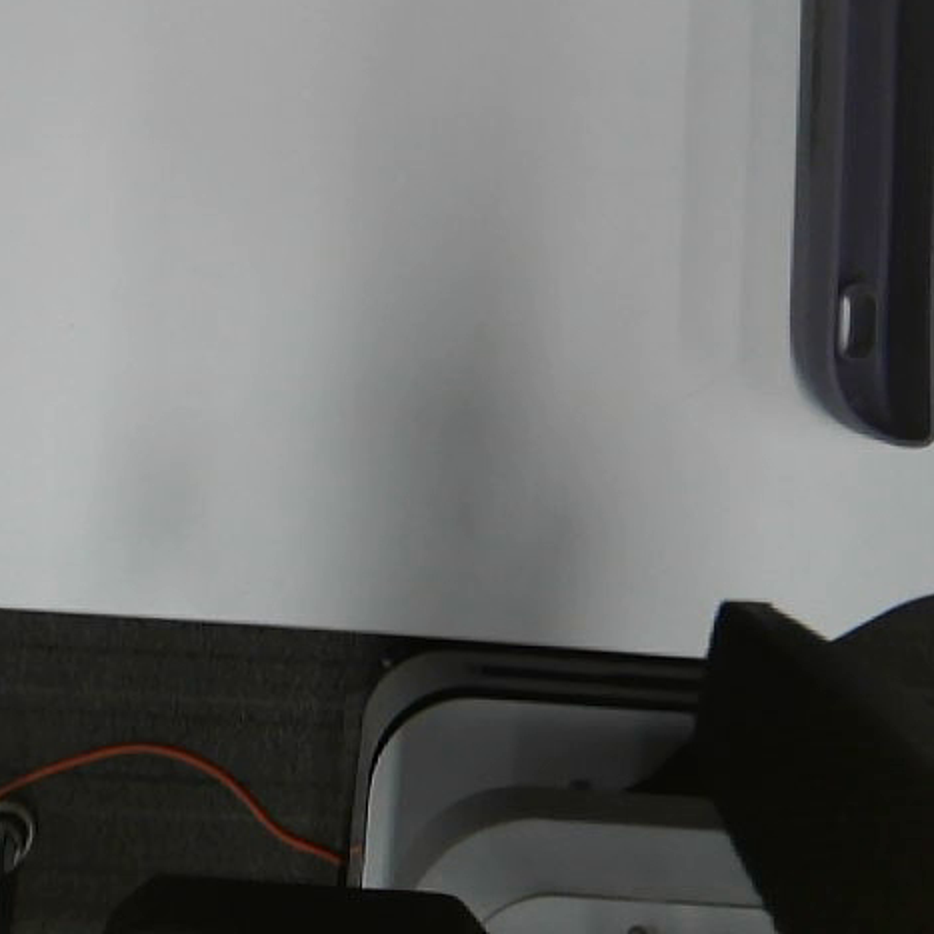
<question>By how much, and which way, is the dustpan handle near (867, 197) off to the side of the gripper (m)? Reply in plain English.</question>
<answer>The left/right displacement of the dustpan handle near (867, 197) relative to the tool tip is 0.134 metres to the right.</answer>
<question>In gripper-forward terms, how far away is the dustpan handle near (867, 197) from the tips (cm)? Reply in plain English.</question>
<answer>To be level with the dustpan handle near (867, 197), the gripper must still advance 14.9 centimetres.</answer>
